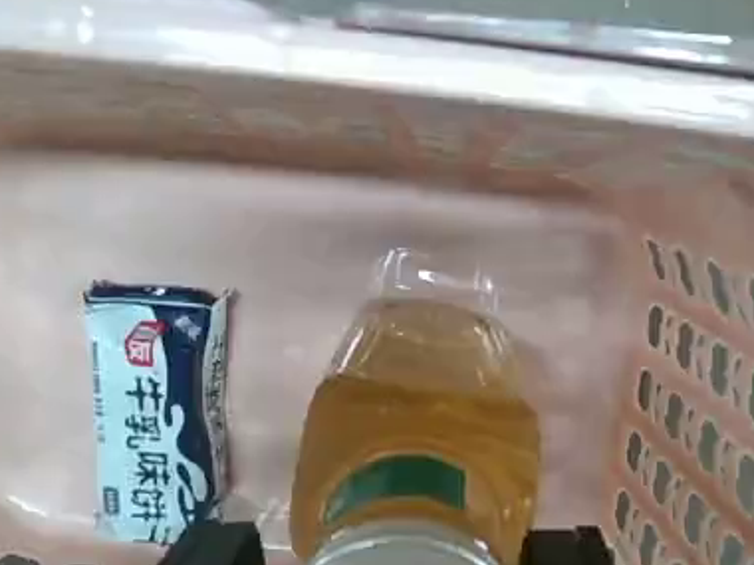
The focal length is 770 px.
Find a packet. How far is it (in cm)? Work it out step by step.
Position in the image: (159, 407)
Edges: (150, 542), (156, 286)
Size in the image = √((156 - 150)² + (542 - 286)²) = 256 px
Physical size ≈ 8.9 cm
Depth = focal length · physical size / size in the image = 770 · 8.9 / 256 = 26.8 cm
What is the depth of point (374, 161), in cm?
25.5
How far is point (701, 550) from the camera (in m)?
0.209
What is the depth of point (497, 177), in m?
0.257
